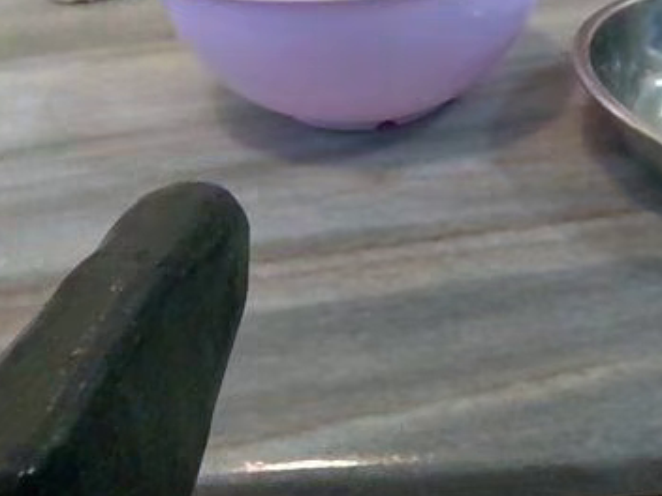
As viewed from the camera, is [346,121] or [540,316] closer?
[540,316]

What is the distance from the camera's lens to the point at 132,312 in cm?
7.2

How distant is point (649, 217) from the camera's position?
0.719 ft

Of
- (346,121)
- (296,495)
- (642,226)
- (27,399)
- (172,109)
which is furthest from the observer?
(172,109)

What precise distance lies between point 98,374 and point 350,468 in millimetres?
115

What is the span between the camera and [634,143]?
21.4cm

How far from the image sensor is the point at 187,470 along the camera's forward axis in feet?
0.279

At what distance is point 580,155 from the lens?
249 millimetres

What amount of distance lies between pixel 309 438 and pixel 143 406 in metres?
0.111

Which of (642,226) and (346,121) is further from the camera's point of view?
(346,121)

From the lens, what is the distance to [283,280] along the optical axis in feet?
0.725

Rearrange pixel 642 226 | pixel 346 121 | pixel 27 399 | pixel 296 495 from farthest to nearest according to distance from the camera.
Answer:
1. pixel 346 121
2. pixel 642 226
3. pixel 296 495
4. pixel 27 399

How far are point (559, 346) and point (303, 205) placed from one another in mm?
98

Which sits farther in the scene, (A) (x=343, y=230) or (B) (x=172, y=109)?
(B) (x=172, y=109)

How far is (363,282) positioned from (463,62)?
0.079 metres

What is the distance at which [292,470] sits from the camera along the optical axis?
0.570ft

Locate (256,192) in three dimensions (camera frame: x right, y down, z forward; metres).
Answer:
(-0.024, -0.019, 0.258)

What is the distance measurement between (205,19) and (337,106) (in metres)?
0.048

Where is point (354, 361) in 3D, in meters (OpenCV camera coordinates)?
(0.006, 0.028, 0.194)

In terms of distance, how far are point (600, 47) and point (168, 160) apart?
159mm

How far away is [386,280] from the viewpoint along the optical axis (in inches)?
8.47

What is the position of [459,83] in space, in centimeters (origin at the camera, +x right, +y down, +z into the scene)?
(4.3, -5.5, 24.8)

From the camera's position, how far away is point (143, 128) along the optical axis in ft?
0.989
